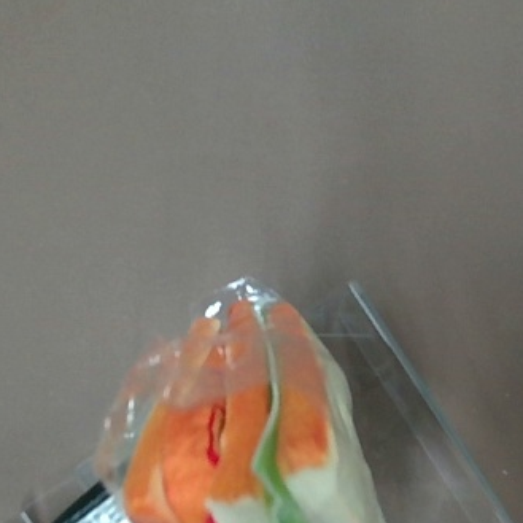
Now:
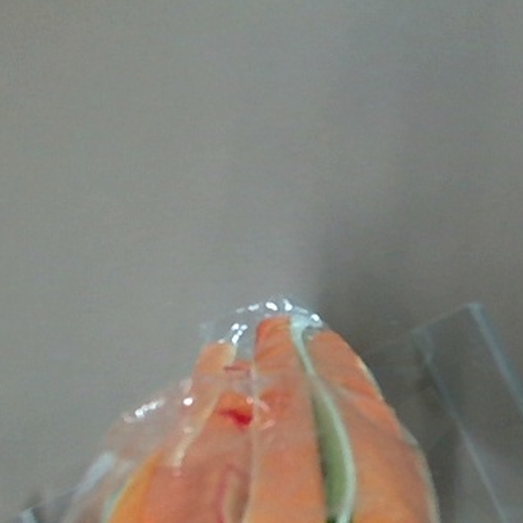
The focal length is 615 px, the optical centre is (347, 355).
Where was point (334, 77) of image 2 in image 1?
[247, 104]
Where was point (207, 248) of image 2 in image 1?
[154, 264]
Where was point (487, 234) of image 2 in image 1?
[393, 225]
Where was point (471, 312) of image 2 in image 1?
[387, 292]
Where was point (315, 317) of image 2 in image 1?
[254, 312]
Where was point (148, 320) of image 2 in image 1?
[111, 331]
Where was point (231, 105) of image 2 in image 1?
[160, 138]
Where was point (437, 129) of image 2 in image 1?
[340, 140]
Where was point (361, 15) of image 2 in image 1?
[264, 48]
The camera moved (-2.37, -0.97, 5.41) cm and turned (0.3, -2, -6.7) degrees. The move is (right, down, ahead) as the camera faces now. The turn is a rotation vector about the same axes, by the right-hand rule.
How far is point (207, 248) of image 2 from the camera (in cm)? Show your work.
Same point in image 1: (154, 264)
Lens distortion: small
Without the rotation = (154, 264) rotated by (-0.3, 2, 6.7) degrees = (189, 248)
Shift in x = 189 - 207 = -18 px
Pixels from centre = 189 - 347 = -158 px
Depth = (focal length · move right - pixels from centre · move ahead) / shift = (615 · (-2.37) - (-158) · 5.41) / (-18) = (-1457.55 - (-854.78)) / (-18) = -602.77 / (-18) = 33.5 cm
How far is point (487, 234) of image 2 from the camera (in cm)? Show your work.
Same point in image 1: (393, 225)
Lens distortion: small
Without the rotation = (393, 225) rotated by (-0.3, 2, 6.7) degrees = (429, 235)
Shift in x = 429 - 487 = -58 px
Pixels from centre = 429 - 347 = 82 px
Depth = (focal length · move right - pixels from centre · move ahead) / shift = (615 · (-2.37) - 82 · 5.41) / (-58) = (-1457.55 - 443.62) / (-58) = -1901.17 / (-58) = 32.8 cm
